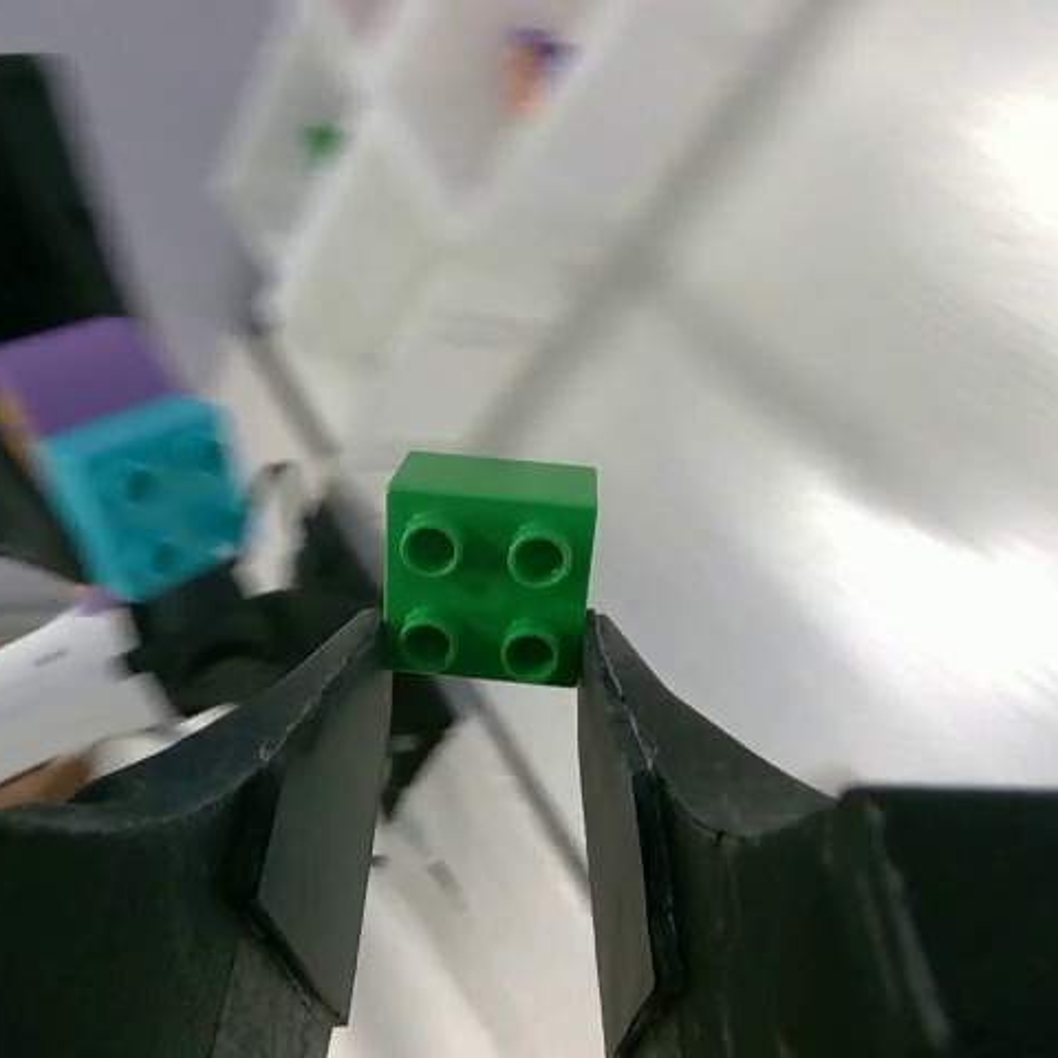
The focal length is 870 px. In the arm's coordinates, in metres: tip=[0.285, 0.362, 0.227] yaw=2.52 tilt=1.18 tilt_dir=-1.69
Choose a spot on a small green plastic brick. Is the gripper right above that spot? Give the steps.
Small green plastic brick: pixel (490, 538)
Going straight down, the gripper lands at: (975, 610)
Error right in the image ≈ 0.019 m (measured in the arm's xy plane; from this camera angle, the point appears left of the landing spot)
Error up in the image ≈ 0.015 m
Image right, in the arm's axes = (cos(yaw), sin(yaw)) = (cos(2.52), sin(2.52)) = (-0.813, 0.582)
Image up, in the arm's axes = (-sin(yaw), cos(yaw)) = (-0.582, -0.813)
Move = error right * image right + error up * image up = 0.019 * (-0.813, 0.582) + 0.015 * (-0.582, -0.813) = (-0.024, -0.001) m
Goal = tip + move = (0.285, 0.362) + (-0.024, -0.001) = (0.261, 0.361) m
Distance to move = sqrt((-0.024)^2 + (-0.001)^2) = 0.024 m
Lined up (within 0.02 m)? 0.024 >= 0.02, so no
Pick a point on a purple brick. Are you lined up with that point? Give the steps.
Purple brick: pixel (69, 375)
Going straight down, the gripper lands at: (975, 610)
Error right in the image ≈ -0.073 m
Error up in the image ≈ 0.050 m
Image right, in the arm's axes = (cos(yaw), sin(yaw)) = (cos(2.52), sin(2.52)) = (-0.813, 0.582)
Image up, in the arm's axes = (-sin(yaw), cos(yaw)) = (-0.582, -0.813)
Move = error right * image right + error up * image up = -0.073 * (-0.813, 0.582) + 0.050 * (-0.582, -0.813) = (0.030, -0.083) m
Goal = tip + move = (0.285, 0.362) + (0.030, -0.083) = (0.315, 0.279) m
Distance to move = sqrt(0.030^2 + (-0.083)^2) = 0.088 m
Lined up (within 0.02 m)? 0.088 >= 0.02, so no
